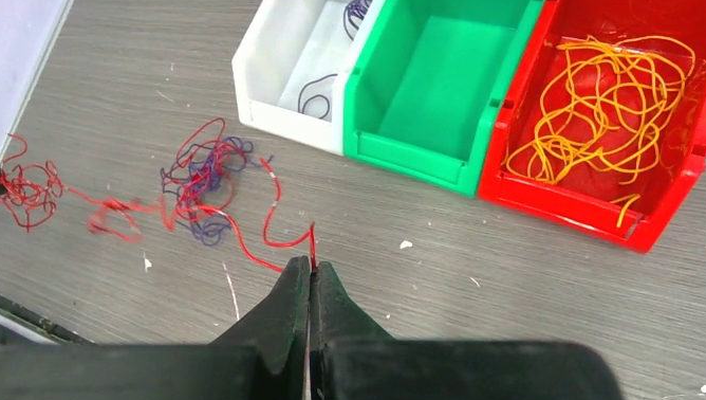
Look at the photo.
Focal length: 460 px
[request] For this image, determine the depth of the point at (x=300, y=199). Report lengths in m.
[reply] roughly 0.445 metres
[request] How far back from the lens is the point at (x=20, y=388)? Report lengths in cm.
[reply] roughly 3.0 centimetres
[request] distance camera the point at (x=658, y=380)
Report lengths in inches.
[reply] roughly 12.7 inches
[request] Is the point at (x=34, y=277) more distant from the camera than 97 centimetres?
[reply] no
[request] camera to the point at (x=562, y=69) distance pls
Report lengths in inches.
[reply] roughly 15.7 inches
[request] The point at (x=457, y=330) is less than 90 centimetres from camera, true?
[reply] yes
